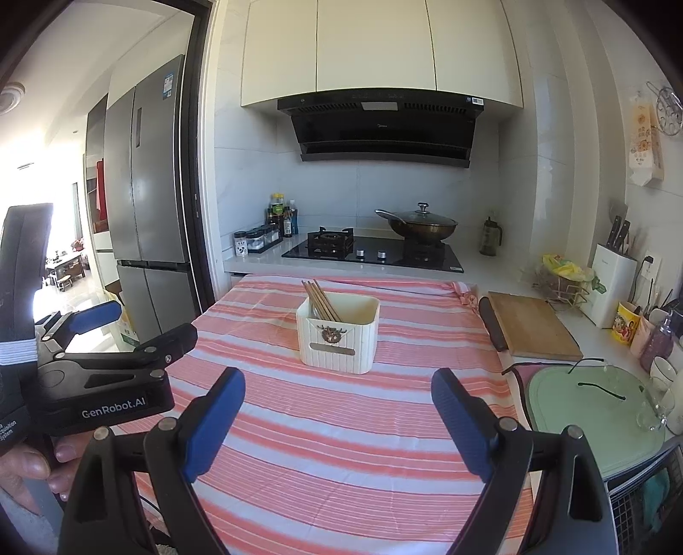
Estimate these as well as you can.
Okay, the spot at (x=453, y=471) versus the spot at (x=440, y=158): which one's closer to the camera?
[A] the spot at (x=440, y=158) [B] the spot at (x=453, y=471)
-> B
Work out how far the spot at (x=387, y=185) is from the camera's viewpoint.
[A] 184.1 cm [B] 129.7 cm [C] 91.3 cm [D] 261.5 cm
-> B
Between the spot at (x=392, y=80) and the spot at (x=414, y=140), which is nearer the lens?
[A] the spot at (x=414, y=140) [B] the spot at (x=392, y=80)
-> B
